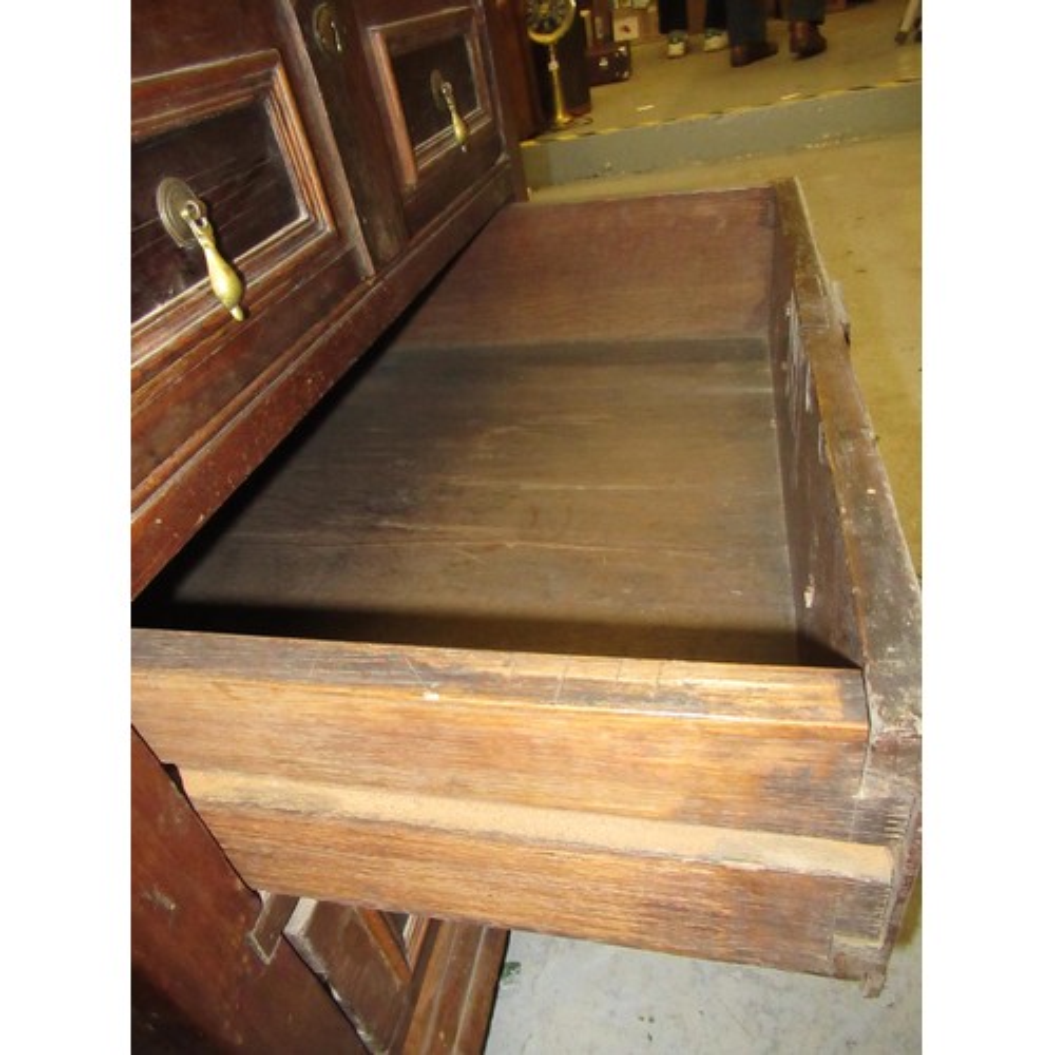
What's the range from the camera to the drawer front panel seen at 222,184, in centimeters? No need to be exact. ~54 centimeters
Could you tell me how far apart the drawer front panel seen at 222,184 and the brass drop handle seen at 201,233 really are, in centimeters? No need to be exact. ~5 centimeters
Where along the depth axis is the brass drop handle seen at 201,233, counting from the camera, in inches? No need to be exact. ~20 inches
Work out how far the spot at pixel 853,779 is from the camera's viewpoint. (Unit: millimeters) ~386 millimeters
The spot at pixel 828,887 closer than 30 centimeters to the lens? no
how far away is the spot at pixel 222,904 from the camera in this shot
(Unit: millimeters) ~532 millimeters
